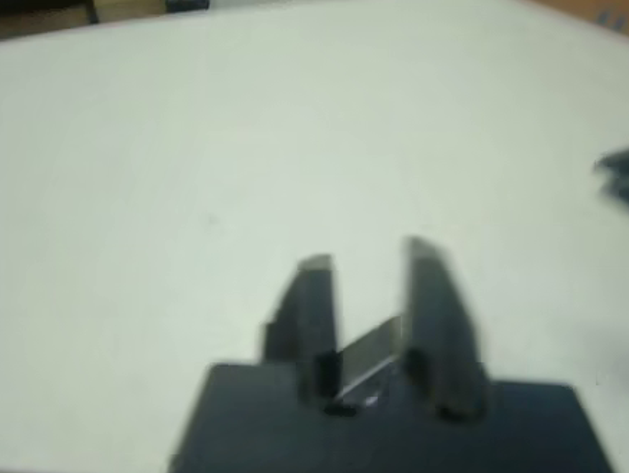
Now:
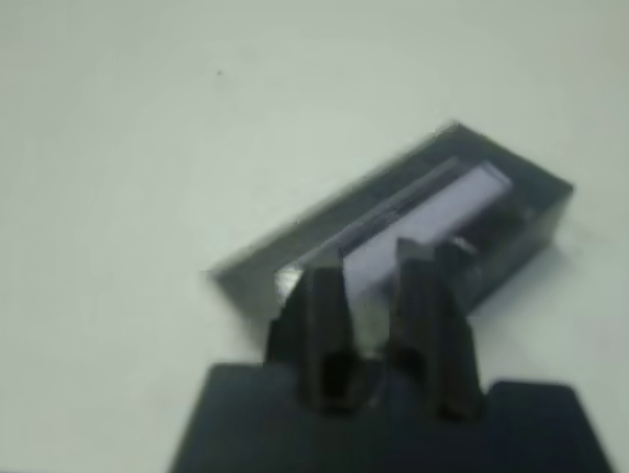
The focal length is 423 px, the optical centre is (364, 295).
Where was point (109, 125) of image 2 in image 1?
[76, 244]
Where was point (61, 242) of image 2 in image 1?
[14, 380]
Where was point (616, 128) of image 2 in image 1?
[537, 296]
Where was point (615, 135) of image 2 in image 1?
[535, 303]
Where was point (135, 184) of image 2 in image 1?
[95, 318]
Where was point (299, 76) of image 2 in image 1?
[265, 208]
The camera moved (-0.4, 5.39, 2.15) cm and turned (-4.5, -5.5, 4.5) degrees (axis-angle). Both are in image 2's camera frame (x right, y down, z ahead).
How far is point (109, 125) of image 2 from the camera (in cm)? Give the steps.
Match in image 1: (76, 244)
Lens distortion: small
Without the rotation = (76, 244) rotated by (4.5, 5.5, -4.5) degrees = (125, 234)
Shift in y = 234 - 125 = 109 px
Pixels from centre = 234 - 295 = -61 px
Depth = (focal length × move down - pixels from centre × move ahead) / shift = (423 × 5.39 - (-61) × 2.15) / 109 = (2279.97 - (-131.15)) / 109 = 2411.12 / 109 = 22.1 cm
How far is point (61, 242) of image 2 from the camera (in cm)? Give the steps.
Match in image 1: (14, 380)
Lens distortion: small
Without the rotation = (14, 380) rotated by (4.5, 5.5, -4.5) degrees = (87, 365)
Shift in y = 365 - 242 = 123 px
Pixels from centre = 365 - 295 = 70 px
Depth = (focal length × move down - pixels from centre × move ahead) / shift = (423 × 5.39 - 70 × 2.15) / 123 = (2279.97 - 150.5) / 123 = 2129.47 / 123 = 17.3 cm
